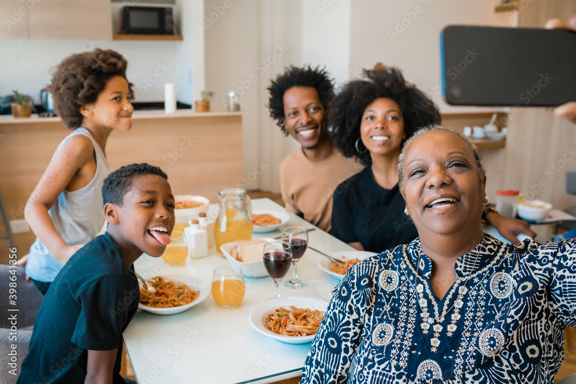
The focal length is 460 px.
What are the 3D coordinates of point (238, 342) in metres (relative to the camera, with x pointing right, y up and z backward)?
(-0.13, -0.39, -1.21)

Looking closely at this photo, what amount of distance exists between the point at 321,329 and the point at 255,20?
16.4ft

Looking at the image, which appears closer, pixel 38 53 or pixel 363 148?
pixel 363 148

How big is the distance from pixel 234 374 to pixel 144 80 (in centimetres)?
488

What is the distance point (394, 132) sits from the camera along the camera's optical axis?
2086mm

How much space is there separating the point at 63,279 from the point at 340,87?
1796 mm

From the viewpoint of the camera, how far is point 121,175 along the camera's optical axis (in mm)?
1357

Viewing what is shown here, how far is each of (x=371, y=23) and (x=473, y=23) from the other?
3.61 feet

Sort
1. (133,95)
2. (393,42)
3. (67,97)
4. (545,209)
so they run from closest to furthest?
(67,97)
(133,95)
(545,209)
(393,42)

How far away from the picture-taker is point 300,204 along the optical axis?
103 inches

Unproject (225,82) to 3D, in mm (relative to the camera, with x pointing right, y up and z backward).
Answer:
(-746, 1313, -5523)

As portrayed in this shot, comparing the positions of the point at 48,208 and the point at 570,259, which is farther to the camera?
the point at 48,208

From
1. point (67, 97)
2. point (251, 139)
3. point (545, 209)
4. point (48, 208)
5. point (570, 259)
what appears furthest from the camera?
point (251, 139)

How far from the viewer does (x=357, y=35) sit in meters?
4.09

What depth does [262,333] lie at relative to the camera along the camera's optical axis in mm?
1209

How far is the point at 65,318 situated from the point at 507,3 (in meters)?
4.82

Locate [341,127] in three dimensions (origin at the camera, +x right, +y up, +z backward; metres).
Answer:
(0.28, 0.34, -2.47)

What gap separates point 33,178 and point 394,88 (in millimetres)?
3390

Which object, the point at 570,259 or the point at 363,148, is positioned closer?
the point at 570,259

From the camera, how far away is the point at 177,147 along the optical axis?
15.1 ft

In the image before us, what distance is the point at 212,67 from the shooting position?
5434 mm

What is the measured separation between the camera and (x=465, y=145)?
109 cm

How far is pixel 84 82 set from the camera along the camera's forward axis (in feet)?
6.41
